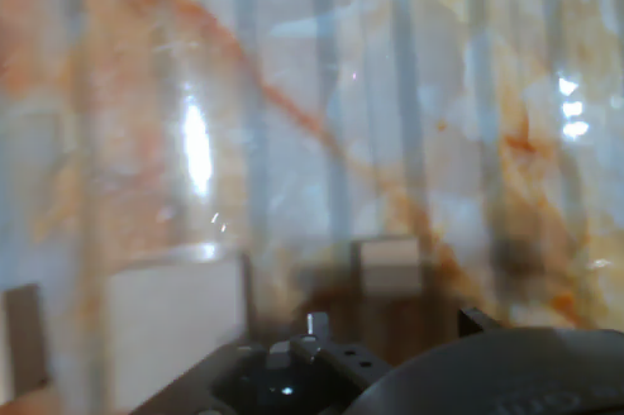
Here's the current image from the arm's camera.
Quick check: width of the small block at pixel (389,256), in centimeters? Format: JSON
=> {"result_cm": 3.1}
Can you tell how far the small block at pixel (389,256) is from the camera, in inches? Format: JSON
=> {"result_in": 11.5}
